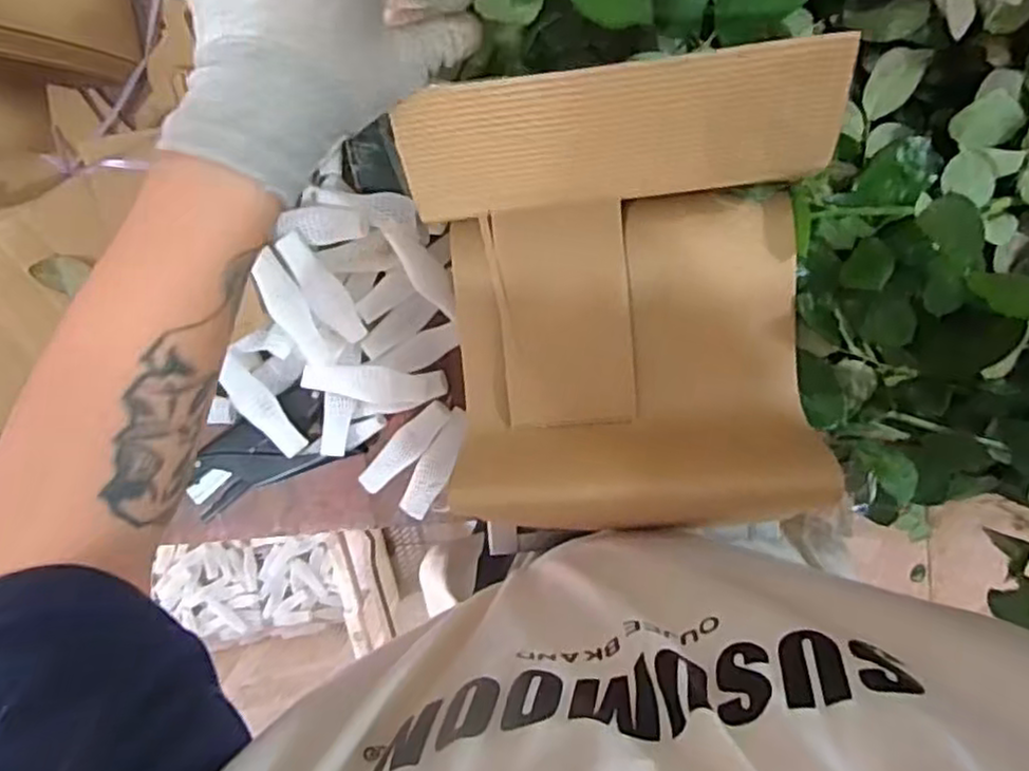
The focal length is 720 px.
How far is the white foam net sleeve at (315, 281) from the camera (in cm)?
52.3
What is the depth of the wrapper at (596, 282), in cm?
39.3
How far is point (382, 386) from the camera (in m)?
0.531
